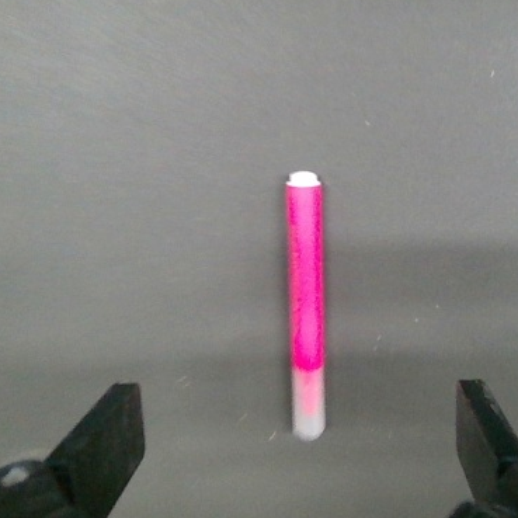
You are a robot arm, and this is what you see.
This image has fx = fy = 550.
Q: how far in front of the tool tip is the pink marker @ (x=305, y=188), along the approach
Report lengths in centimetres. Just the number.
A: 10.7
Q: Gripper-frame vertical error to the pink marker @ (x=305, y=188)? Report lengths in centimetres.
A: up: 6.5
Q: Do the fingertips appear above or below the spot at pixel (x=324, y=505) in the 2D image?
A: above
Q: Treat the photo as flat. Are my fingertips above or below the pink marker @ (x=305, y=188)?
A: below
